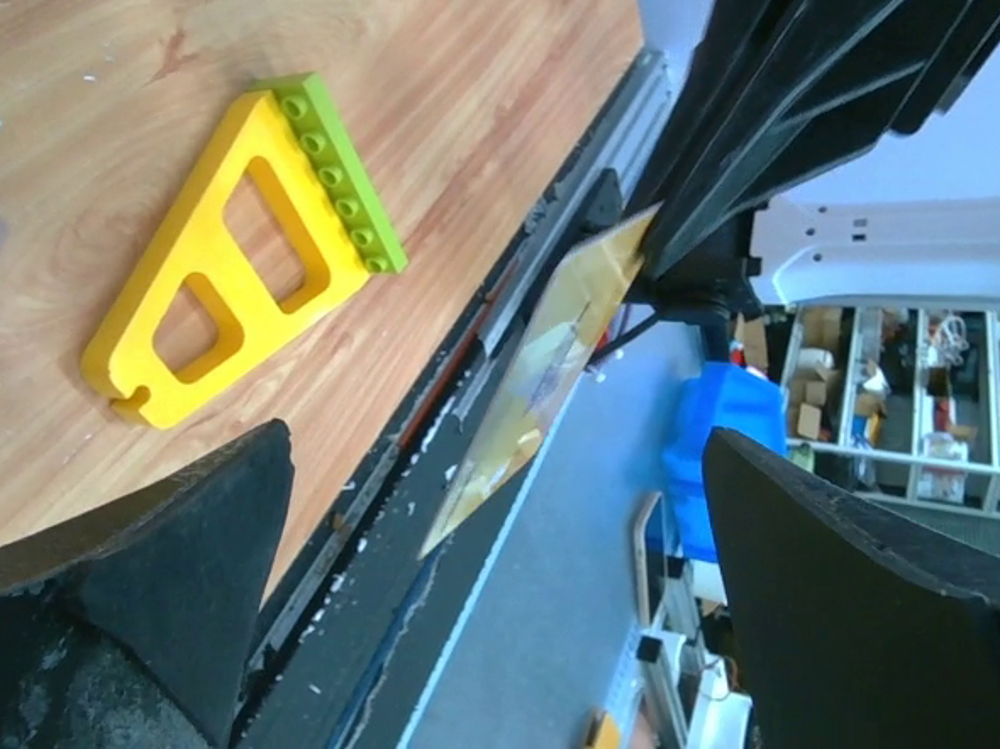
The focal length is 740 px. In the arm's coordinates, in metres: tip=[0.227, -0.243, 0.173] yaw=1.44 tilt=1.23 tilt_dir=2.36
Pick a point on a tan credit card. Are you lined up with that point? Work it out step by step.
Tan credit card: at (597, 270)
Where the gripper would land, going straight down: (48, 387)
Gap right in the picture: about 0.007 m
Gap up in the picture: about 0.033 m
Picture right, in the arm's axes = (cos(yaw), sin(yaw)) = (cos(1.44), sin(1.44)) = (0.130, 0.991)
Picture up, in the arm's axes = (-sin(yaw), cos(yaw)) = (-0.991, 0.130)
Move = gap right * picture right + gap up * picture up = 0.007 * (0.130, 0.991) + 0.033 * (-0.991, 0.130) = (-0.032, 0.011) m
Goal = tip + move = (0.227, -0.243) + (-0.032, 0.011) = (0.195, -0.232) m
Distance to move = sqrt((-0.032)^2 + 0.011^2) = 0.034 m
Lined up (within 0.02 m)? 0.034 >= 0.02, so no
